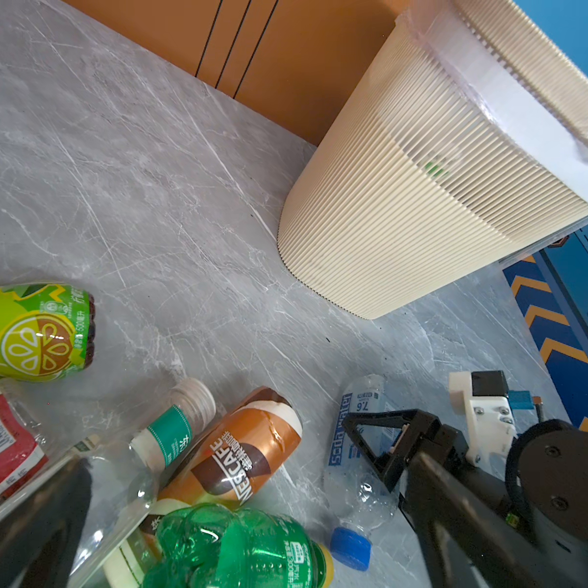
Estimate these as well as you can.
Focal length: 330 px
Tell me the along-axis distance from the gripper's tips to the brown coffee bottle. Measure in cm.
Approximately 10.3 cm.
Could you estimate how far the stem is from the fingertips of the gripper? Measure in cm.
Not found.
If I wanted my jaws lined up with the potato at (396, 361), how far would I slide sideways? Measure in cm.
No potato in this image.
